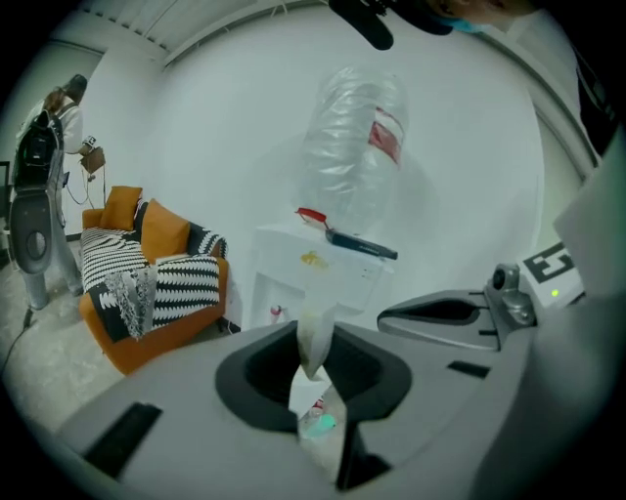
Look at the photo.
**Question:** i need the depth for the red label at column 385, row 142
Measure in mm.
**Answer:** 256 mm

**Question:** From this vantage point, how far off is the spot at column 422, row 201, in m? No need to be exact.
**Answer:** 0.48 m

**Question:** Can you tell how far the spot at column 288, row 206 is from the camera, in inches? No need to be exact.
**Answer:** 24 in

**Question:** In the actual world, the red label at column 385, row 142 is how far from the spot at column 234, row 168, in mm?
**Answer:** 721 mm

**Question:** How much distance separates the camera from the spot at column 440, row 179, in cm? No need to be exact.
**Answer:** 44 cm

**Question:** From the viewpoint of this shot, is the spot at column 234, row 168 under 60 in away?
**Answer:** yes

